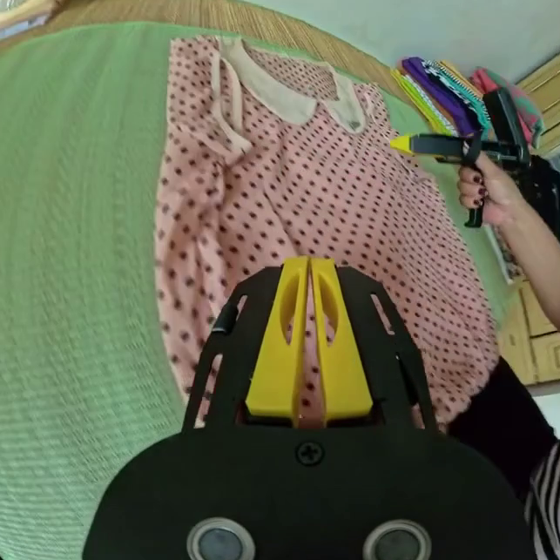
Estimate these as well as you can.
Prompt: Tell me whether the surface at x=392, y=61 is closer to the camera than the pink polka dot t-shirt at x=306, y=192.
Response: No

Prompt: Between the surface at x=350, y=295 and the pink polka dot t-shirt at x=306, y=192, what's the distance (inches)? Round it.
Response: 7 inches

Prompt: Depth of the surface at x=386, y=138 from the viewer (inches)? Round it.
Response: 14 inches

